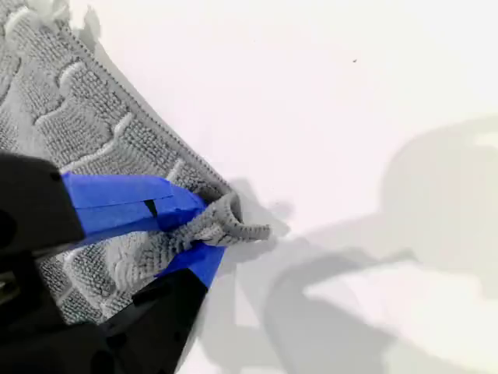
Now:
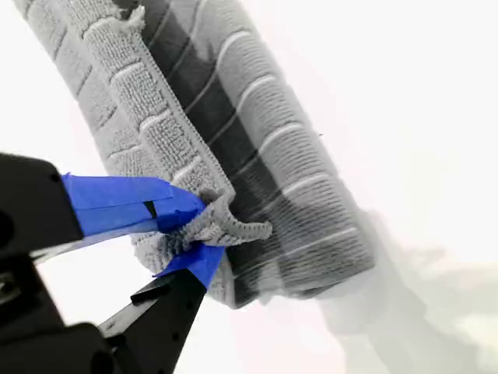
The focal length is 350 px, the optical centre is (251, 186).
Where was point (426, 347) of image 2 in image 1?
out of view
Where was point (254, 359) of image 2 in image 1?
out of view
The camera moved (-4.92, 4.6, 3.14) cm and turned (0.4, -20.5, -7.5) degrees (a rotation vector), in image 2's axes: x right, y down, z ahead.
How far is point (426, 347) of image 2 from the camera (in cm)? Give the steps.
In image 1: out of view, so can't triangulate
Depth by eye: about 14.8 cm
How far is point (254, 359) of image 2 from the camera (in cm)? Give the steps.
In image 1: out of view, so can't triangulate
Depth by eye: about 20.2 cm
